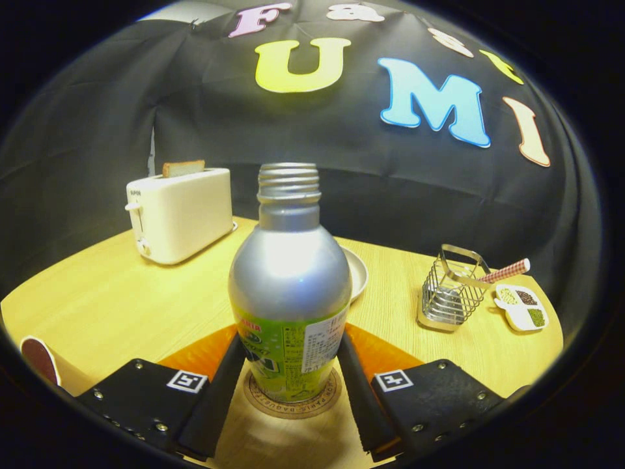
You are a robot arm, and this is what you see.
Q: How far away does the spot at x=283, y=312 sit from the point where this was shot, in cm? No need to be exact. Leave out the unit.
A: 8
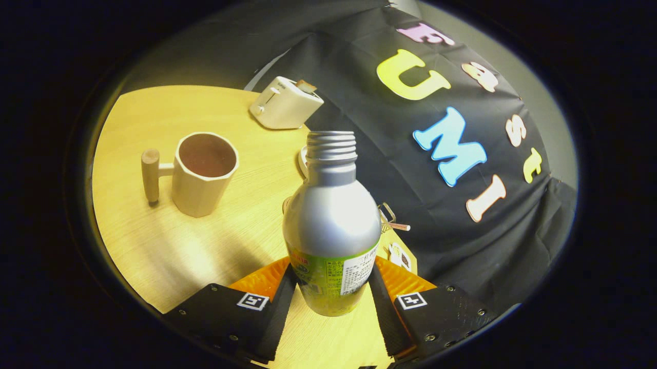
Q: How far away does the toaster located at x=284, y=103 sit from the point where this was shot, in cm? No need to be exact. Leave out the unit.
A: 41
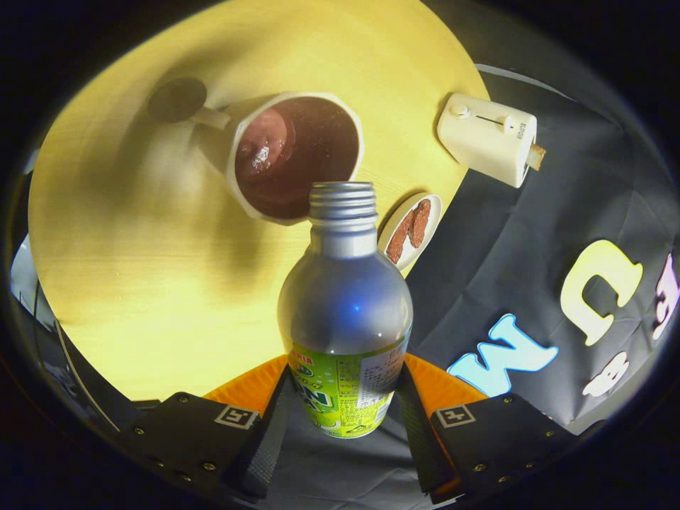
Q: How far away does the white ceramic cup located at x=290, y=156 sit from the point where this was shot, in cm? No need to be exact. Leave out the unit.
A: 18
